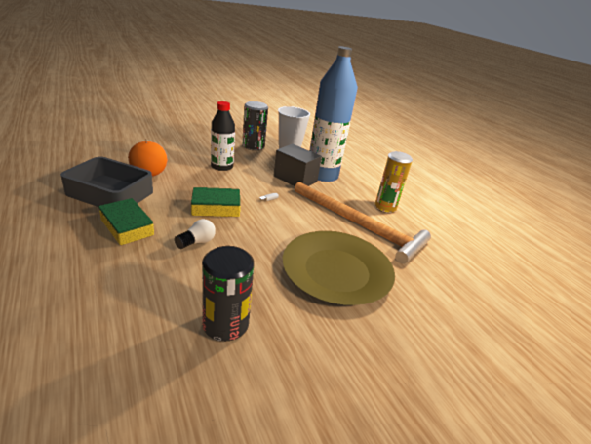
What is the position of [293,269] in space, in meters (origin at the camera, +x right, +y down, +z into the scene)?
(-0.004, 0.082, 0.661)

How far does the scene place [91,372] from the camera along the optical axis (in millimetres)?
475

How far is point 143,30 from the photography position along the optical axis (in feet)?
7.851

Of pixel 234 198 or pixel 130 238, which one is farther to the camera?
pixel 234 198

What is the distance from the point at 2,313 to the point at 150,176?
36.9cm

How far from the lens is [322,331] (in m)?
0.574

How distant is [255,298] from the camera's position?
613 mm

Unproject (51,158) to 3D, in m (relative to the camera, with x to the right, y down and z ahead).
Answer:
(-0.569, -0.148, 0.905)

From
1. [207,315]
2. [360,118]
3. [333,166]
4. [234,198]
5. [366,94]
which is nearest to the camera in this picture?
[207,315]

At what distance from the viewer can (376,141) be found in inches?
50.25

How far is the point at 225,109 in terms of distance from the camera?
89.3 centimetres

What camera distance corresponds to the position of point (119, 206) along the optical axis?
2.372ft

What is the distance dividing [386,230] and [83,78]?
1295 millimetres

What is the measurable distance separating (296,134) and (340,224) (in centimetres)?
35.1

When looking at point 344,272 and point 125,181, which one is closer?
point 344,272

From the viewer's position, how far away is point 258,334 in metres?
0.555

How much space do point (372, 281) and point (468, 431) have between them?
264 millimetres
